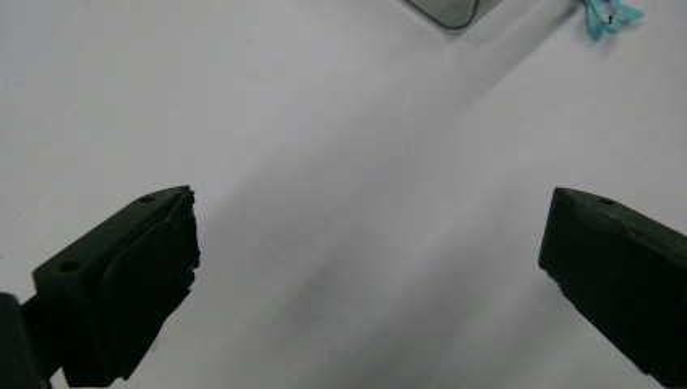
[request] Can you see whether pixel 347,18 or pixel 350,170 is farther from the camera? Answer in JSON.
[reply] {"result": "pixel 347,18"}
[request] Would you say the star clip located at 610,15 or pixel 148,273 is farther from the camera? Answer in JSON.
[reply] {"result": "star clip located at 610,15"}
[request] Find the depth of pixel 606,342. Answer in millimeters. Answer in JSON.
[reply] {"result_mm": 110}
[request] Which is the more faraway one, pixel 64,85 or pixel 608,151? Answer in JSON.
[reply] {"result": "pixel 64,85"}
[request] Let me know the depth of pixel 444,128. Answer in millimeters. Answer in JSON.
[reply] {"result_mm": 140}
